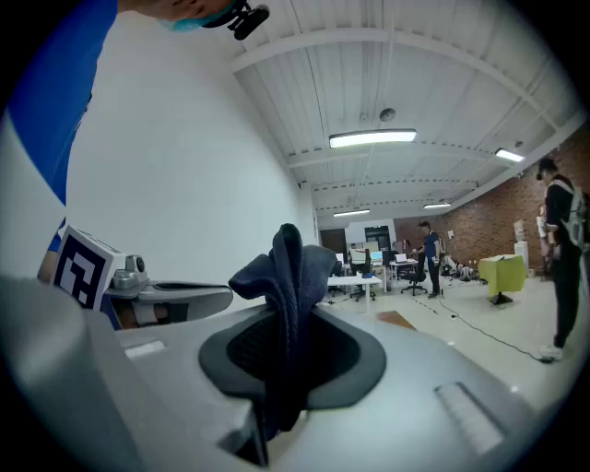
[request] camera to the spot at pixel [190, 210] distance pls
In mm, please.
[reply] around 733 mm
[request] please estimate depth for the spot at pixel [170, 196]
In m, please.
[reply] around 0.590 m
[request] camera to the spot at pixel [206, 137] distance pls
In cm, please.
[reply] around 82.8 cm
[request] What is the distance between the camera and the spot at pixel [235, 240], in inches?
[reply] around 46.3 in
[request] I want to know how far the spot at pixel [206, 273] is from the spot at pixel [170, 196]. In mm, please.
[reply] around 527 mm
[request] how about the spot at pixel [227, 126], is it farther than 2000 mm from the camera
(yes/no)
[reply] no
